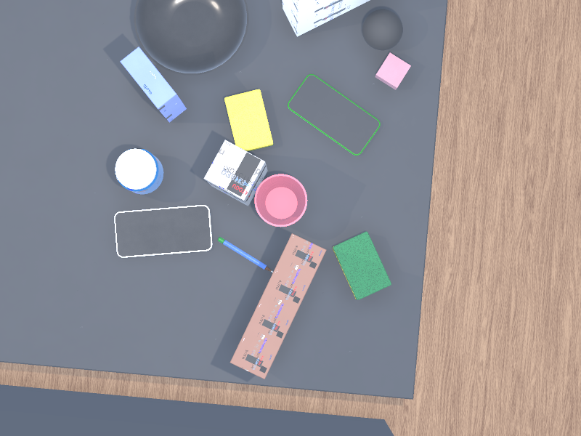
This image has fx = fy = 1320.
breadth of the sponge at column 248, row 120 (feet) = 0.2
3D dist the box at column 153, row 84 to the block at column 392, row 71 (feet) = 1.3
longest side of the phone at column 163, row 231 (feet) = 0.5
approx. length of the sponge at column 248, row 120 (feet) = 0.3
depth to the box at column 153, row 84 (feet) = 6.6
